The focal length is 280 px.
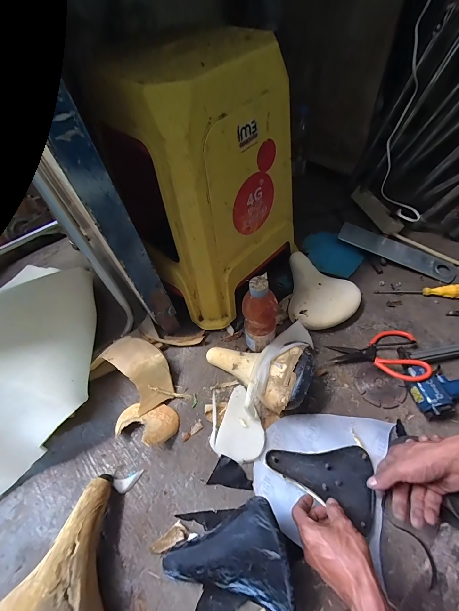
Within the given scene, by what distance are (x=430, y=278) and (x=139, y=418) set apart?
78.4 centimetres

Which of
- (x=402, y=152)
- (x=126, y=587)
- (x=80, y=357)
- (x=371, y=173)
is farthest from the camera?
(x=371, y=173)

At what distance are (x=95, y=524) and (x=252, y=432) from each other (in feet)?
0.971

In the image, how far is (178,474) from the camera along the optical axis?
515 mm

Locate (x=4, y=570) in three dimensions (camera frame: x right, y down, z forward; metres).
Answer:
(-0.369, 0.435, 0.451)

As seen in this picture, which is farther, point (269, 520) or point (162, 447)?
point (162, 447)

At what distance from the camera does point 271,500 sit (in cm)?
48.1

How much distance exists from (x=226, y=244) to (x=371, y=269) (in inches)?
17.62

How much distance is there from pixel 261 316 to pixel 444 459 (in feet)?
1.106

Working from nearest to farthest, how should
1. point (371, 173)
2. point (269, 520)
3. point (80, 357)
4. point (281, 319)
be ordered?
point (269, 520)
point (80, 357)
point (281, 319)
point (371, 173)

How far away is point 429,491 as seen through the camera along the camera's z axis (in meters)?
0.421

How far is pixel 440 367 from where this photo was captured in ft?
1.922

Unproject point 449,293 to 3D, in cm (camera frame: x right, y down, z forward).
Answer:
(54.2, -2.8, 67.8)

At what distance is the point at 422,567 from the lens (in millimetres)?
422

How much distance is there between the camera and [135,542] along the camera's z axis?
0.463 meters

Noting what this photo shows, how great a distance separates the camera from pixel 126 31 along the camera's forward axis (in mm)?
615

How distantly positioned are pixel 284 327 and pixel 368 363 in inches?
7.74

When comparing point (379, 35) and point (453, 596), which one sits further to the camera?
point (379, 35)

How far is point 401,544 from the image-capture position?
1.443 ft

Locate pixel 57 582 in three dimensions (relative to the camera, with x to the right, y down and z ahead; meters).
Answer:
(-0.240, 0.388, 0.385)

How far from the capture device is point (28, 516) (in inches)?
19.40

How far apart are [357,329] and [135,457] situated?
21.93 inches

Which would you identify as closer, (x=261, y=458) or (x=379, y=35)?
(x=261, y=458)
